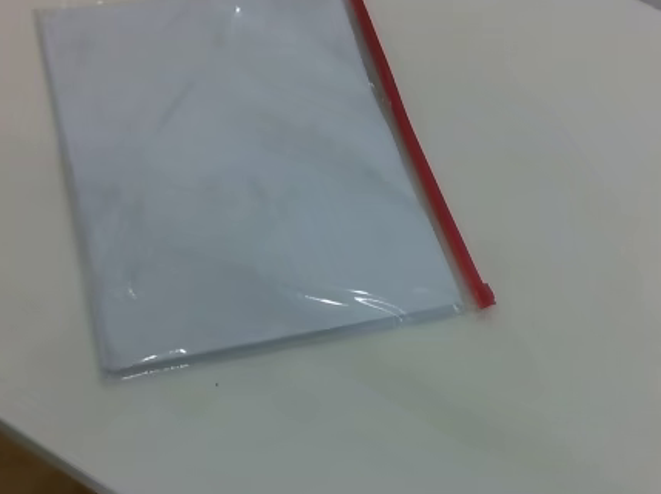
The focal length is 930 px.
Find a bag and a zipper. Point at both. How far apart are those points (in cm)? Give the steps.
Bag: pixel (245, 168), depth ≈ 61.6 cm
Zipper: pixel (421, 166), depth ≈ 63.1 cm
Difference across the image ≈ 11.7 cm
Depth difference = 63.1 - 61.6 = 1.5 cm
Straight-line distance = sqrt(difference across the image^2 + depth difference^2) = sqrt(11.7^2 + 1.5^2) = 11.8 cm
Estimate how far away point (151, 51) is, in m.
0.663
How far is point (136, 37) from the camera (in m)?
0.669
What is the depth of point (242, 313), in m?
0.556
